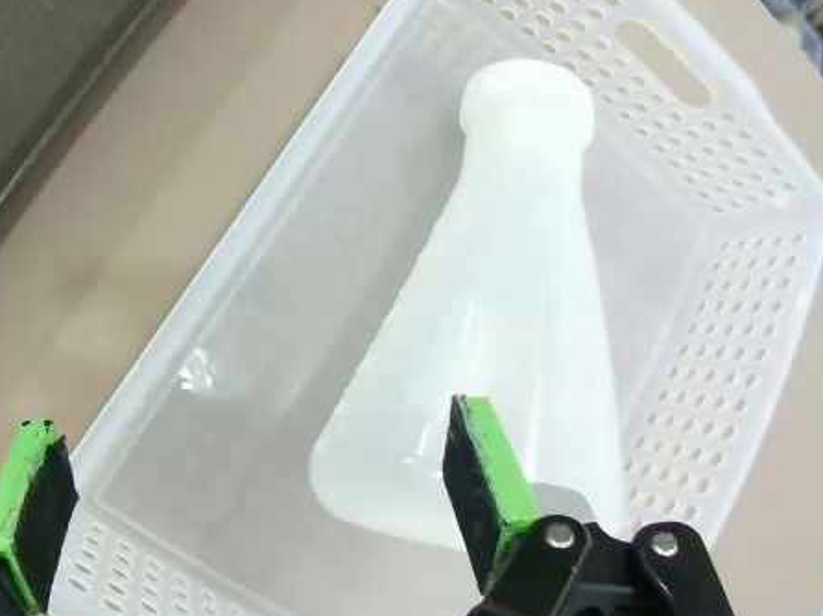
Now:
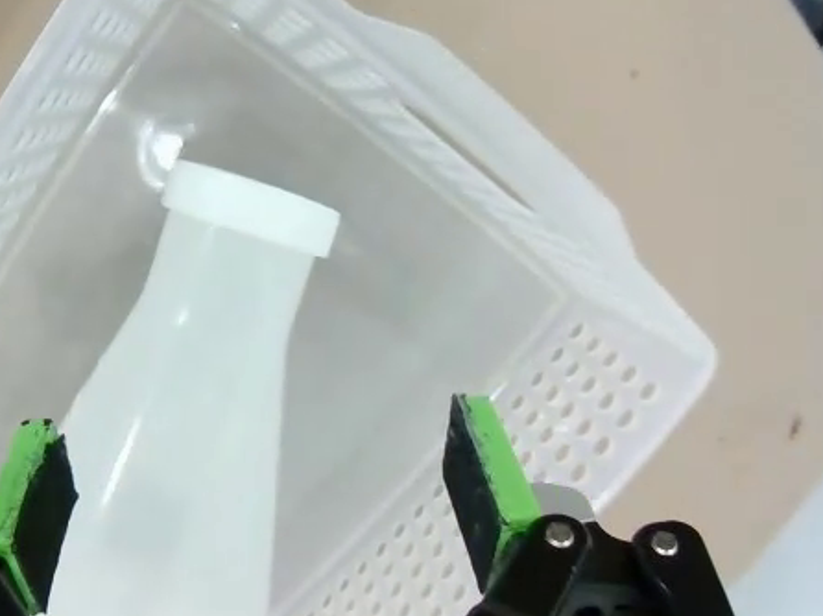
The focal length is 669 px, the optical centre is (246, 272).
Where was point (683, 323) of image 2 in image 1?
[806, 171]
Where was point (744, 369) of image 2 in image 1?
[822, 305]
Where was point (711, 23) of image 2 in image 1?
[738, 44]
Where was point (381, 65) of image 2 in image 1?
out of view
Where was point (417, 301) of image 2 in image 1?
[615, 234]
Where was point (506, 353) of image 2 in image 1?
[676, 281]
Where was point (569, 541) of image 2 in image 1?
on the gripper
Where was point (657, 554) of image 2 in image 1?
on the gripper
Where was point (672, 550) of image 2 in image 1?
on the gripper
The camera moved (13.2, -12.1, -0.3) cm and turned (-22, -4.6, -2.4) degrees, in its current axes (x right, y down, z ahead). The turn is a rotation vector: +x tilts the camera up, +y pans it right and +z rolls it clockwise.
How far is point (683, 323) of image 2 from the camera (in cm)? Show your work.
Match in image 1: (806, 171)
Lens distortion: too large to triangulate
Depth ≈ 16.7 cm
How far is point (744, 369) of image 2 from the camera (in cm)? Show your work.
Match in image 1: (822, 305)
Lens distortion: too large to triangulate
Depth ≈ 26.4 cm
